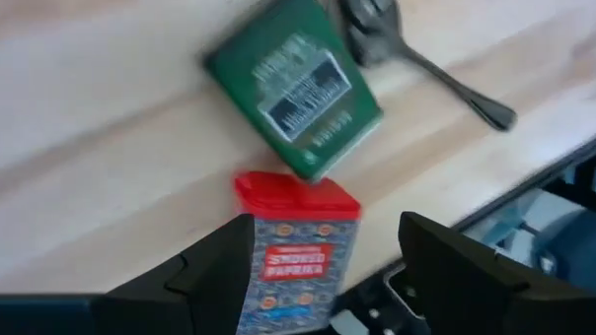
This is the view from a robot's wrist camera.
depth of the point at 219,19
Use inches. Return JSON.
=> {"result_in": 6.0}
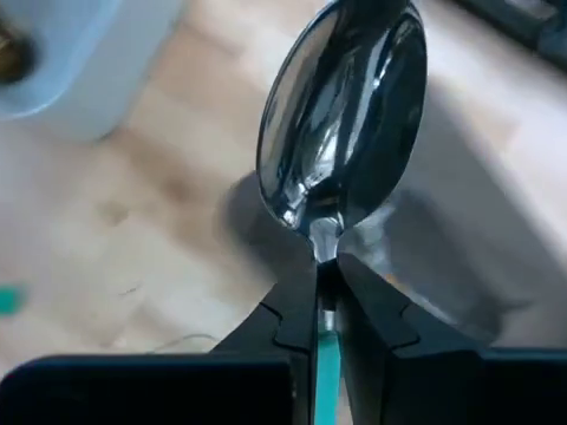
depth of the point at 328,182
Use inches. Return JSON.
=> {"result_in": 4.5}
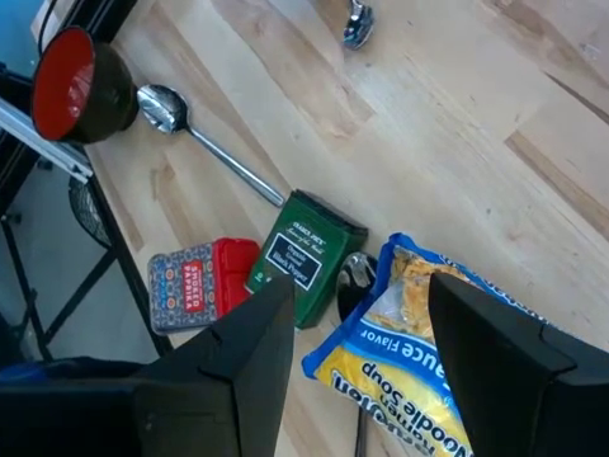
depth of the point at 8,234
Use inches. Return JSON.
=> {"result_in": 98.4}
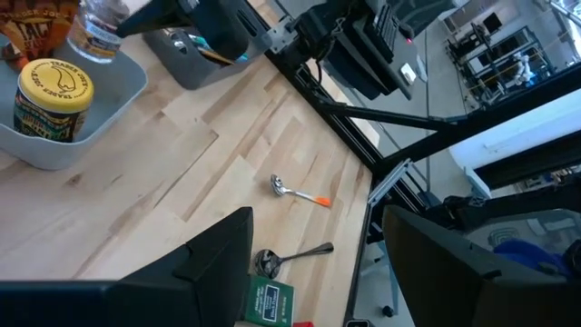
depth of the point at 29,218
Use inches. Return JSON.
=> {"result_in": 11.2}
